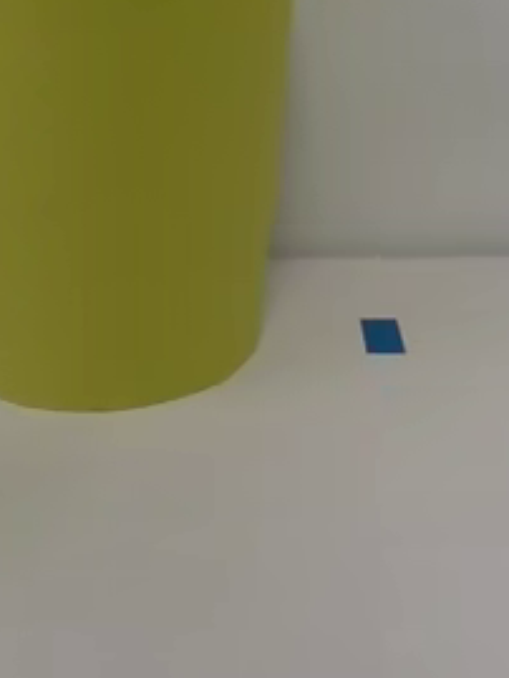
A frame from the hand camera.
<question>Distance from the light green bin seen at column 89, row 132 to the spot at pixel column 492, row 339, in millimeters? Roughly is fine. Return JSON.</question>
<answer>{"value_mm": 239}</answer>
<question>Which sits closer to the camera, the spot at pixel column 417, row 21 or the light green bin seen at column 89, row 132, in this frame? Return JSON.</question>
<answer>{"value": "light green bin seen at column 89, row 132"}</answer>
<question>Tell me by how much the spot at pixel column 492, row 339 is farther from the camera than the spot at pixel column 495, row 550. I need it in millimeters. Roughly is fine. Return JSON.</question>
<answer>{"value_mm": 146}</answer>
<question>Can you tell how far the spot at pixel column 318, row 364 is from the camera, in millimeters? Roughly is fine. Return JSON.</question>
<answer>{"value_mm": 483}</answer>
